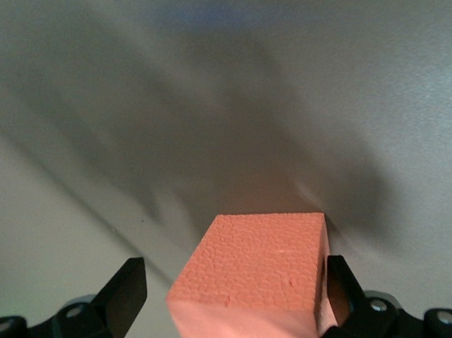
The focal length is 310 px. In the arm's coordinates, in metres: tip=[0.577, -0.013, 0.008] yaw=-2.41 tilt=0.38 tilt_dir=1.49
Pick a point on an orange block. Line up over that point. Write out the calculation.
Orange block: at (249, 285)
Where the gripper would land: (245, 249)
Error right in the picture ≈ 0.018 m
Error up in the picture ≈ 0.023 m (as if seen from straight overhead; perspective puts the point's pixel below the landing spot)
Picture right, in the arm's axes = (cos(yaw), sin(yaw)) = (cos(-2.41), sin(-2.41)) = (-0.744, -0.668)
Picture up, in the arm's axes = (-sin(yaw), cos(yaw)) = (0.668, -0.744)
Move = error right × picture right + error up × picture up = 0.018 × (-0.744, -0.668) + 0.023 × (0.668, -0.744) = (0.002, -0.029) m
New position = tip + move = (0.577, -0.013) + (0.002, -0.029) = (0.579, -0.042) m
Distance to move = √(0.002² + (-0.029)²) = 0.029 m
Lined up before the move (within 0.02 m)? 0.029 ≥ 0.02, so no
